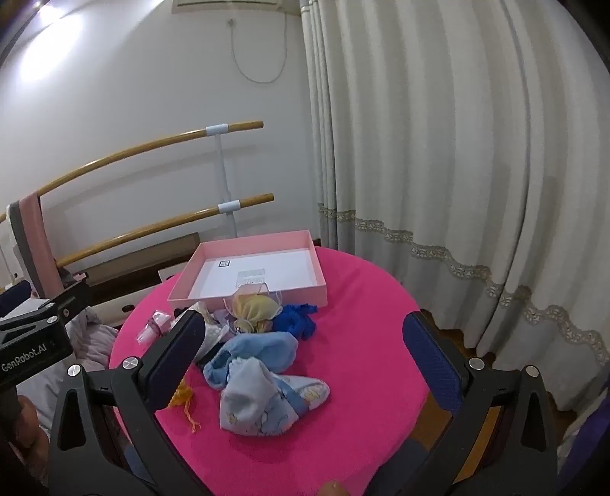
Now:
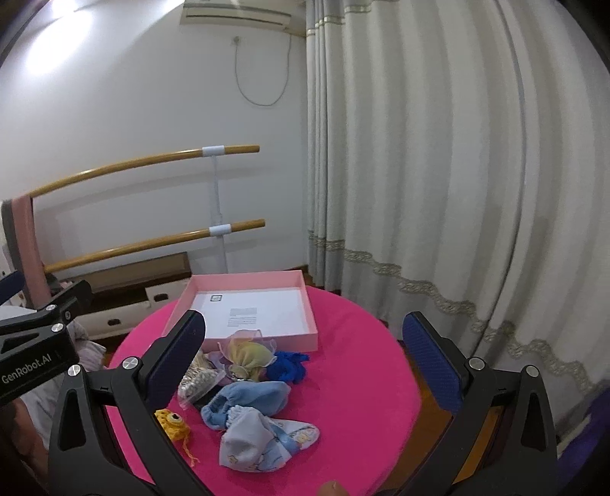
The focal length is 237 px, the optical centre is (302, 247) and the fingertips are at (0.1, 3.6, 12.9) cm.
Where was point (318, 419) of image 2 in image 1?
[328, 375]
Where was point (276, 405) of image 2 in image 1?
[282, 358]
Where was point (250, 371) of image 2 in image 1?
[255, 326]
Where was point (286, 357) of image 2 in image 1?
[294, 309]
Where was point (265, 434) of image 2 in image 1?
[268, 387]
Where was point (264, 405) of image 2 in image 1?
[270, 359]
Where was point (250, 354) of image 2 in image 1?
[255, 307]
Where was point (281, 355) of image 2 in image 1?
[288, 308]
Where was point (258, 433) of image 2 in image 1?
[259, 385]
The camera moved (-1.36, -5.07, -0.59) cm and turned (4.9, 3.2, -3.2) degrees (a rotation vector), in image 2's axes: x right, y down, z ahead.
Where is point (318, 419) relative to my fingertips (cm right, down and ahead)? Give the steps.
In image 1: (328, 375)
Lens distortion: too large to triangulate
Estimated depth ≈ 27.1 cm
Right of the camera ≈ 2.2 cm
Down from the camera ≈ 24.5 cm
Offset = (right, down, depth) − fingertips = (2.2, 24.5, 27.1) − (0.1, 3.6, 12.9) = (2.1, 20.9, 14.2) cm
Between the fingers? no
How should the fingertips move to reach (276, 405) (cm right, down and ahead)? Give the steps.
In image 1: (282, 358)
Lens distortion: too large to triangulate
Estimated depth ≈ 26.7 cm
Right of the camera ≈ -3.5 cm
Down from the camera ≈ 21.3 cm
Offset = (right, down, depth) − fingertips = (-3.5, 21.3, 26.7) − (0.1, 3.6, 12.9) = (-3.6, 17.7, 13.8) cm
Between the fingers? no
